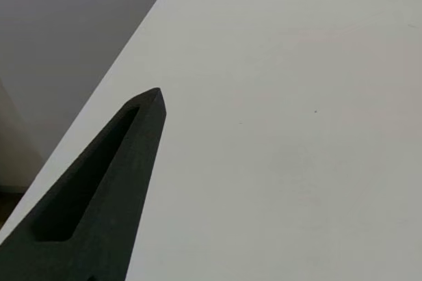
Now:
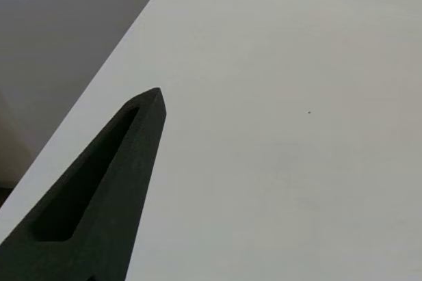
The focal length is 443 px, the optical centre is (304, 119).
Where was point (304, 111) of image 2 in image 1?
[309, 110]
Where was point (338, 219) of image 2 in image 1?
[345, 217]
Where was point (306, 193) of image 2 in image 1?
[312, 192]
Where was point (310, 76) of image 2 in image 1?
[314, 75]
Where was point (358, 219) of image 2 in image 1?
[365, 217]
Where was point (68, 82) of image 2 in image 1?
[76, 87]
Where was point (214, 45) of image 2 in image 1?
[218, 46]
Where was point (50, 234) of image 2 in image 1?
on the gripper
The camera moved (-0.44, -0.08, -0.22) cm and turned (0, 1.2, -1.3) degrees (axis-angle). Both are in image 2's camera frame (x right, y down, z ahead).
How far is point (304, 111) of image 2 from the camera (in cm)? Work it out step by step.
In image 1: (309, 110)
Lens distortion: small
Without the rotation = (309, 110) rotated by (0, -1.2, 1.3) degrees = (300, 110)
Disparity in x = 300 - 304 = -4 px, too small to triangulate
Depth by eye ≈ 44.2 cm
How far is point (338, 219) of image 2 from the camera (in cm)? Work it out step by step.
In image 1: (345, 217)
Lens distortion: small
Without the rotation = (345, 217) rotated by (0, -1.2, 1.3) degrees = (333, 218)
Disparity in x = 333 - 338 = -5 px, too small to triangulate
Depth by eye ≈ 34.6 cm
